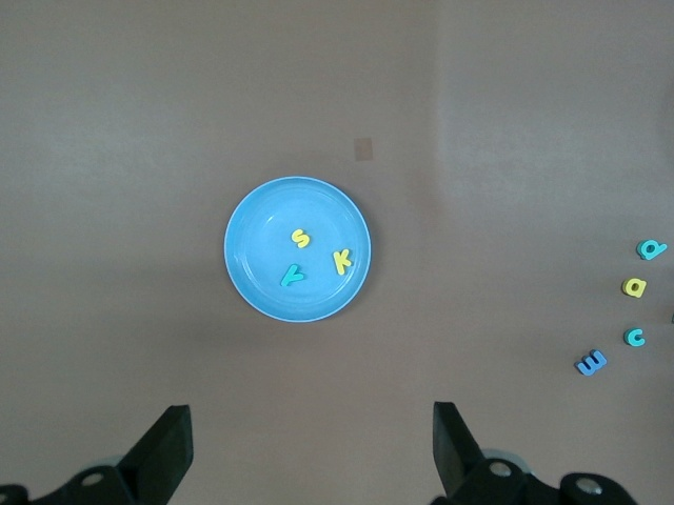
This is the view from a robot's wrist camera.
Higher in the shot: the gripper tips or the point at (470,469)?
The gripper tips are higher in the shot.
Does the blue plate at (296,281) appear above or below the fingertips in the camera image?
The blue plate at (296,281) appears above the fingertips in the camera image.
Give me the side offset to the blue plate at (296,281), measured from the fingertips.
5.2 cm to the left to line up with the blue plate at (296,281).
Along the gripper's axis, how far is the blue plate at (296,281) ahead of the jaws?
Around 41.0 cm to go.
